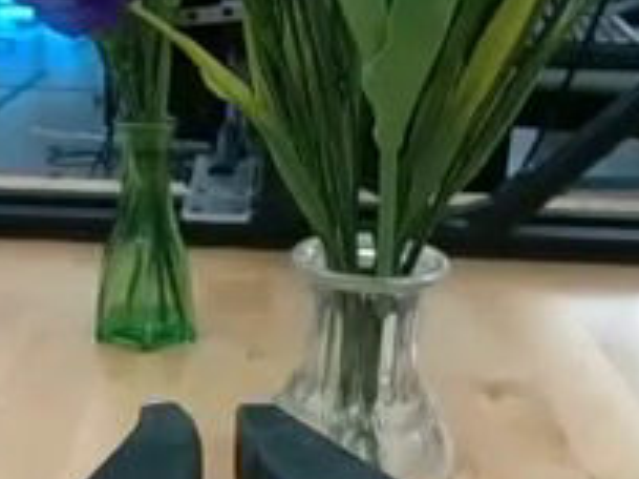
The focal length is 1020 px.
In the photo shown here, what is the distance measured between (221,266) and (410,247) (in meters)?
0.412

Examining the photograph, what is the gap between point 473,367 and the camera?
598mm

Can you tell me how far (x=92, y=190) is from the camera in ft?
2.694

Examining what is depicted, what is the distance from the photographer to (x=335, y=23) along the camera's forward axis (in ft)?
0.879

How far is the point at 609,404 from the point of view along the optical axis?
0.562m

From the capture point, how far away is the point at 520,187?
0.783 m

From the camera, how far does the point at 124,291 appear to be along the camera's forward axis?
21.94 inches

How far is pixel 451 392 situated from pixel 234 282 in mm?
195

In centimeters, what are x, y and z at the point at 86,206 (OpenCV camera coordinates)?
(-18.6, -2.6, 79.3)

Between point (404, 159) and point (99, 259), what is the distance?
1.534 feet

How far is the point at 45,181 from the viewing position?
0.835 meters

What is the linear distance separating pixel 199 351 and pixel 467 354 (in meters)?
0.154

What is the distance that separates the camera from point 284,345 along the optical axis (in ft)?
1.988

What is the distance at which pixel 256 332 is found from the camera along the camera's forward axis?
618 mm

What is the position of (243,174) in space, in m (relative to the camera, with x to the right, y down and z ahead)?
(-0.065, -0.052, 0.845)

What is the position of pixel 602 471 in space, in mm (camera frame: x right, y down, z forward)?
(127, 107, 495)
